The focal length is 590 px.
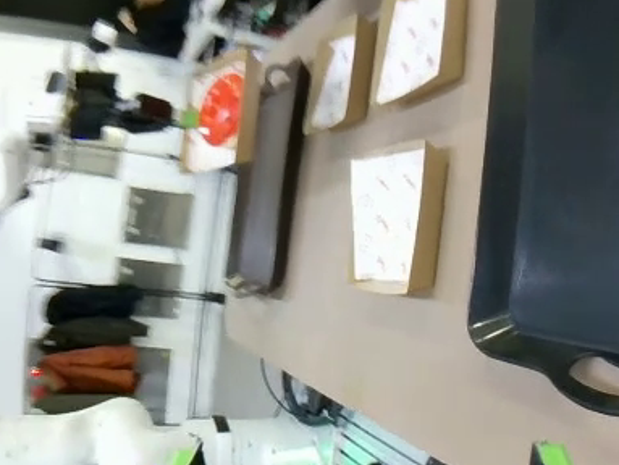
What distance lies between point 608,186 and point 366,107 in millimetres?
406

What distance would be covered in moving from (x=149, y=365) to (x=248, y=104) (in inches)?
148.34

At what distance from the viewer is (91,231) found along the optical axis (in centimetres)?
388.3

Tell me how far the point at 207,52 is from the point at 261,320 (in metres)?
2.994

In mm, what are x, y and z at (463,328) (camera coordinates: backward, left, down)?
(-484, -131, 81)

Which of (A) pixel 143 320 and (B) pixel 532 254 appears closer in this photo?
(B) pixel 532 254

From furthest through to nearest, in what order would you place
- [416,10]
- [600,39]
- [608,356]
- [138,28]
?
[138,28] > [416,10] > [600,39] > [608,356]

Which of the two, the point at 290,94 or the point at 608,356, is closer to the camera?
the point at 608,356

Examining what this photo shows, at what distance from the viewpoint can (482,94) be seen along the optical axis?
0.504 m

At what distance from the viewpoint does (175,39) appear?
4113 mm

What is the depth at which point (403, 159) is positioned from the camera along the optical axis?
0.577m

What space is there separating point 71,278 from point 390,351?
3.679 m

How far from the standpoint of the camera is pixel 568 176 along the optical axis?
38.6 cm

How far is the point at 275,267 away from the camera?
0.883 m

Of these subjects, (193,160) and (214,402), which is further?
(214,402)

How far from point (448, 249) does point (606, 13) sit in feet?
0.822

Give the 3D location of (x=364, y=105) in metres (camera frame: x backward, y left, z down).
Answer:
(-0.717, -0.066, -0.158)

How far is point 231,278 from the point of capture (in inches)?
43.42

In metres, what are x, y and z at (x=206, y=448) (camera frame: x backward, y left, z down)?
(-0.952, 0.183, 0.367)

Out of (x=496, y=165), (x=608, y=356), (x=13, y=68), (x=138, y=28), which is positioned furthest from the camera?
(x=138, y=28)

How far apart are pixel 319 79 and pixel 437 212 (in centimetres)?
37.5

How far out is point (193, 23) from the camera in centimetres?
328.9

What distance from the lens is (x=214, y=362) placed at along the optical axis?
4301 mm
